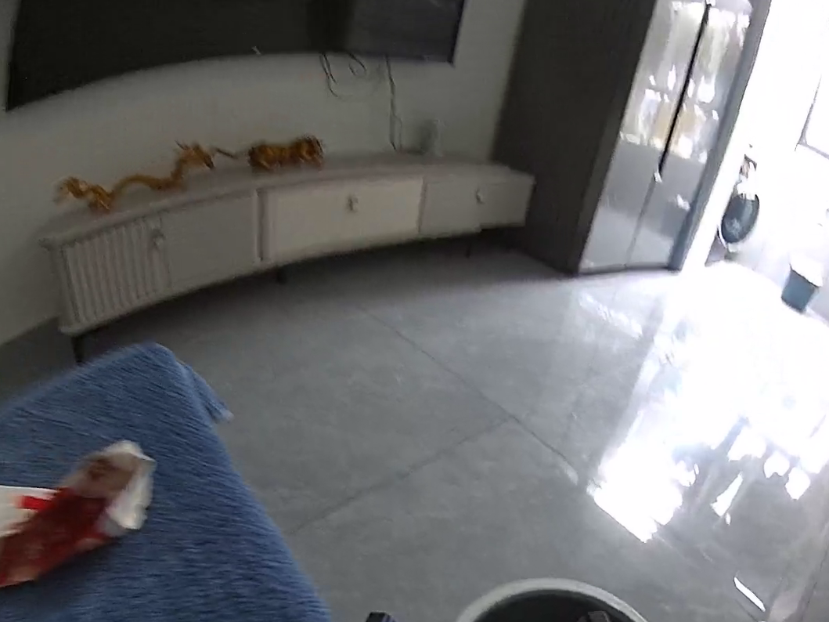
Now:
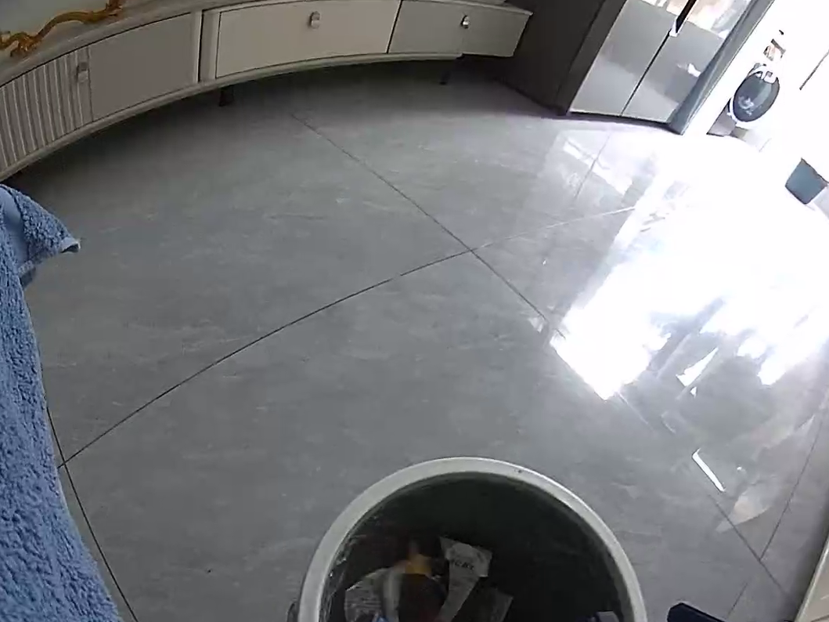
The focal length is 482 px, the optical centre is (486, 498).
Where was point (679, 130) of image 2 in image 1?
[678, 267]
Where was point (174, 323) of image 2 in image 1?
[268, 485]
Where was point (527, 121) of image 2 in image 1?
[544, 286]
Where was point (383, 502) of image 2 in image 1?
[482, 615]
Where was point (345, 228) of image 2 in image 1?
[405, 404]
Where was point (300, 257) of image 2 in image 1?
[371, 431]
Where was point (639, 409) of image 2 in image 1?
[675, 545]
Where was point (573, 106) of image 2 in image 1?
[583, 264]
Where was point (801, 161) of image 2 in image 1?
[791, 271]
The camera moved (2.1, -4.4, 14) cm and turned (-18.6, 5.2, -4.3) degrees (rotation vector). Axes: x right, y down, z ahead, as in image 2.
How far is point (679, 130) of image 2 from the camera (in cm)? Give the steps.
Match in image 1: (678, 267)
Lens distortion: too large to triangulate
Depth ≈ 176.0 cm
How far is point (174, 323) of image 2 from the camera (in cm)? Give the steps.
Match in image 1: (268, 485)
Lens distortion: too large to triangulate
Depth ≈ 60.0 cm
